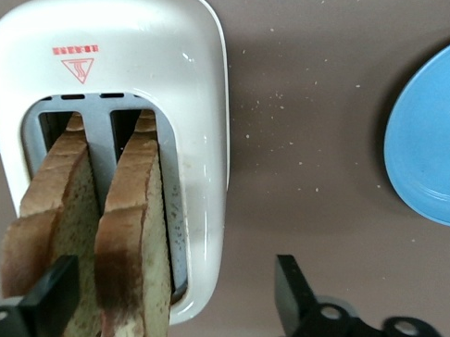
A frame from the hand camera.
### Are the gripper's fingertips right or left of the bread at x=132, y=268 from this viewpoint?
right

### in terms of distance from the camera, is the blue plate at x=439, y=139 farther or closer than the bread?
farther

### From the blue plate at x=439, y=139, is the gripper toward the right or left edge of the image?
left

